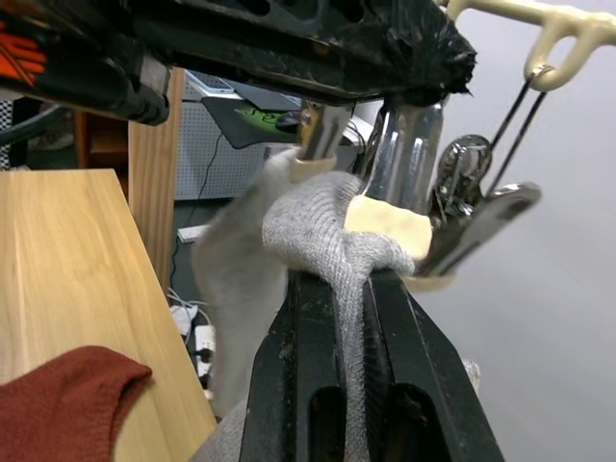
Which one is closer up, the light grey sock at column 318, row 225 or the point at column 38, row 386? light grey sock at column 318, row 225
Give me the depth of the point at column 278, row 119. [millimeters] 869
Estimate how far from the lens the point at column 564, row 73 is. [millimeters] 97
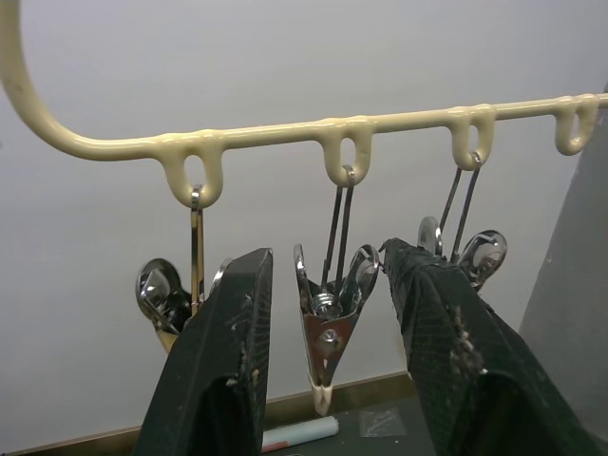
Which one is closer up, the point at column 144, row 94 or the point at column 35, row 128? point at column 35, row 128
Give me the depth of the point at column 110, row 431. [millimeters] 826
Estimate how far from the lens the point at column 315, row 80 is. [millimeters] 618
